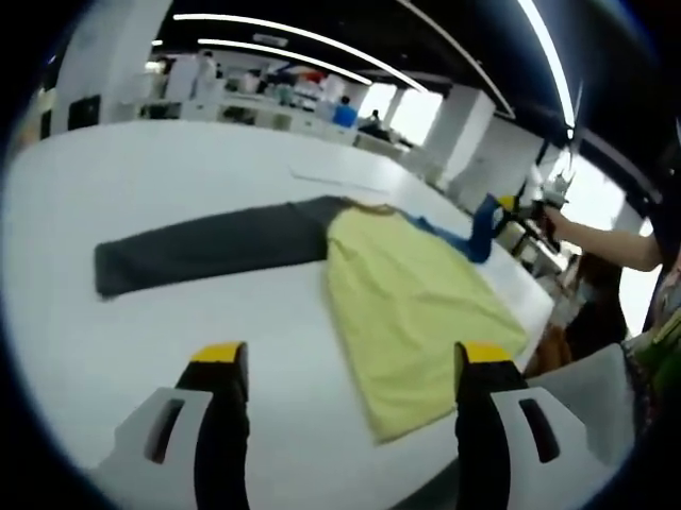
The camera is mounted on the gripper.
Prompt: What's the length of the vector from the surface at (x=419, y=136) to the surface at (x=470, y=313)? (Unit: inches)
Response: 217.5 inches

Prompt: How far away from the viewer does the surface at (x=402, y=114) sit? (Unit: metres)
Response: 5.169 metres

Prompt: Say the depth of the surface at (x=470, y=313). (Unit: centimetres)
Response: 30.8 centimetres

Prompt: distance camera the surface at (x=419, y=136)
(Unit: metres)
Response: 4.805 metres

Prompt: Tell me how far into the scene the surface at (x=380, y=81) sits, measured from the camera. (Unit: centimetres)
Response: 544.7 centimetres

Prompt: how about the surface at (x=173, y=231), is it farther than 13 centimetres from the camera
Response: yep

